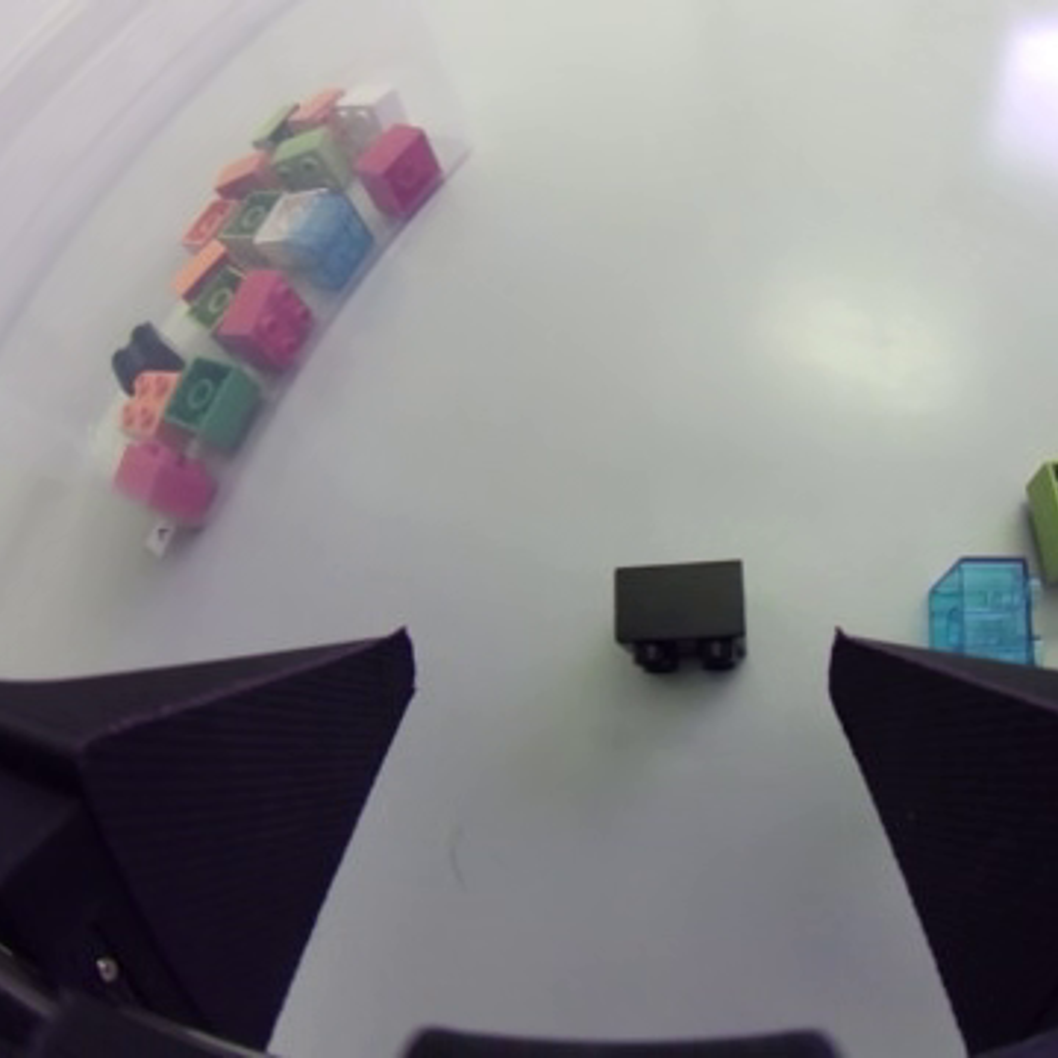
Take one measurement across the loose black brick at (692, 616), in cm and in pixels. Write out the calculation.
True size ≈ 3.1 cm
Endpoints: (614, 621), (743, 614)
Apparent size = √((743 - 614)² + (621 - 614)²) = 129 px
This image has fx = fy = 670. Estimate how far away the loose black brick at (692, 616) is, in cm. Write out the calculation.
Depth = focal length × true size / apparent size = 670 × 3.1 / 129 = 16.1 cm
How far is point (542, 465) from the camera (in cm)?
21.6
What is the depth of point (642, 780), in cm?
17.1
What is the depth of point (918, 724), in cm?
7.7
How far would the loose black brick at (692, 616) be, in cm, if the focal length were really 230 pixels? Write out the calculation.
Depth = focal length × true size / apparent size = 230 × 3.1 / 129 = 5.5 cm
